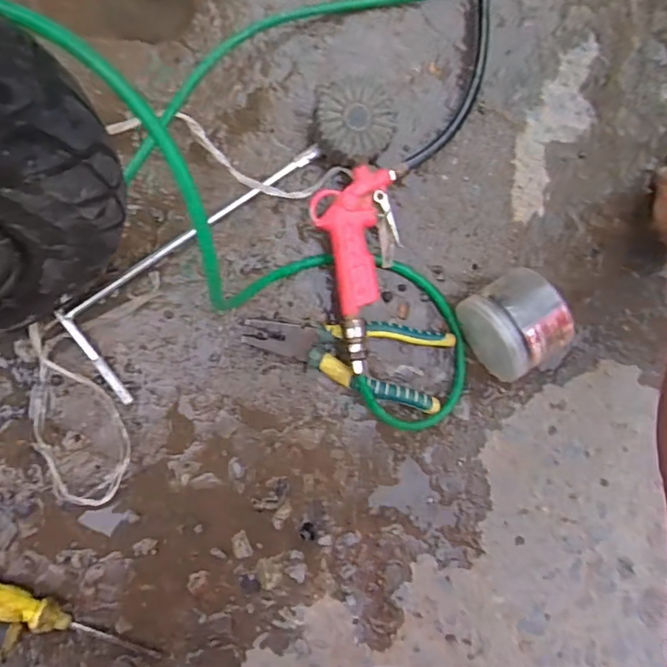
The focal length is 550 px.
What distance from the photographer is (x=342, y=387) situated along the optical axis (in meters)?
0.529

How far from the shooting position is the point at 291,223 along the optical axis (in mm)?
511

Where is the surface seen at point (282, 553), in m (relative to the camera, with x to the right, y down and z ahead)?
(-0.049, 0.209, 0.527)

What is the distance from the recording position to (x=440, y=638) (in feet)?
1.883

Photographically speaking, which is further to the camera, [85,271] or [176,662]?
[176,662]

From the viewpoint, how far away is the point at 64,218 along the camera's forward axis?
0.911ft

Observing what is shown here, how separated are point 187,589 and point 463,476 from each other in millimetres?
289

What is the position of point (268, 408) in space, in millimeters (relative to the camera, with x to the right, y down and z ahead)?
(-60, 70, 518)

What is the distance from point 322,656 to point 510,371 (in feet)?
1.096

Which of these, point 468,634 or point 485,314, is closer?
point 485,314

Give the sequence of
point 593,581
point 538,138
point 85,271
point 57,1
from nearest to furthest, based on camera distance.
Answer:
point 85,271
point 57,1
point 538,138
point 593,581

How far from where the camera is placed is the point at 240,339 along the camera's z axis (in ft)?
1.657

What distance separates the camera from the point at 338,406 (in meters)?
0.530

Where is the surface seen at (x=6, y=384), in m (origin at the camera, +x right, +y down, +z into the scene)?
(-0.284, 0.044, 0.480)

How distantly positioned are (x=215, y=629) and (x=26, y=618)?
16.2 centimetres

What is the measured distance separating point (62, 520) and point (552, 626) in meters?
0.515

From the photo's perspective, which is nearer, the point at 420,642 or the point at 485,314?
the point at 485,314

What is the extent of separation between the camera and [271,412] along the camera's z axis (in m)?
0.518

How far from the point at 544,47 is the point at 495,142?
0.110 metres

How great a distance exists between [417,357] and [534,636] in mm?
337

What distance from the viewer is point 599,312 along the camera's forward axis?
57.3 centimetres

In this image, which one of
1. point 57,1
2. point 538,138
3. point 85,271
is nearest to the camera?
point 85,271

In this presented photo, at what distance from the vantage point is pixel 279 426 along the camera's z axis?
0.518 m
